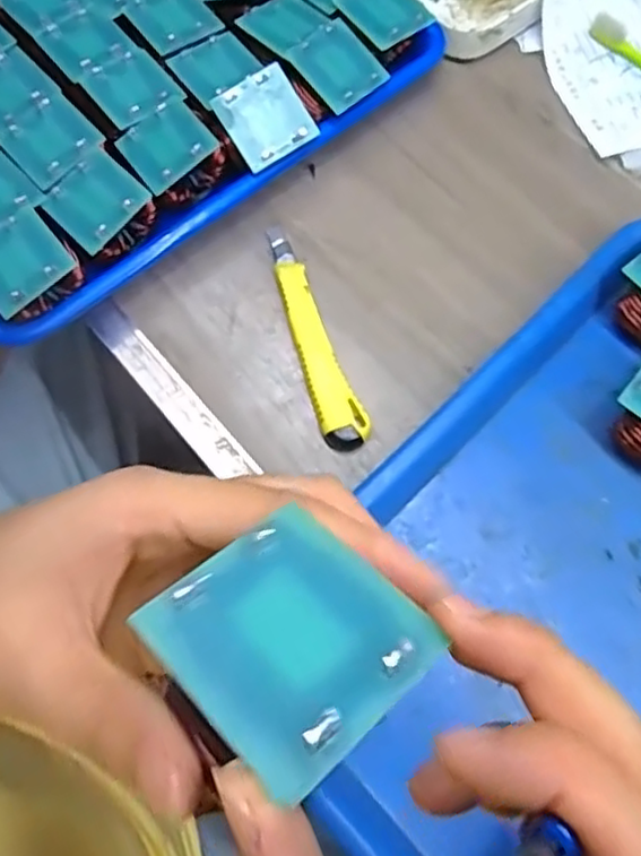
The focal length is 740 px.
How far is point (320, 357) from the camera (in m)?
0.399
